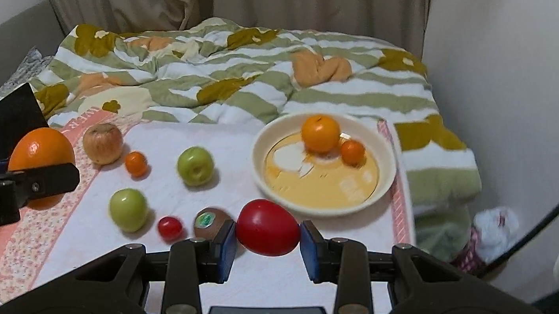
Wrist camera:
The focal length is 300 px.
(1) Compare the red tomato-like fruit seen at (267, 230) and the green fruit seen at (127, 205). Which is longer in real life?
Solution: the green fruit
(2) Depth relative to the camera, the green fruit seen at (127, 205) vs the red tomato-like fruit seen at (267, 230): closer or farther?
Solution: farther
(3) I'm trying to figure out the layout here. Is the red tomato-like fruit seen at (267, 230) on the left or the right of the green fruit seen at (127, 205) in the photo?
Solution: right
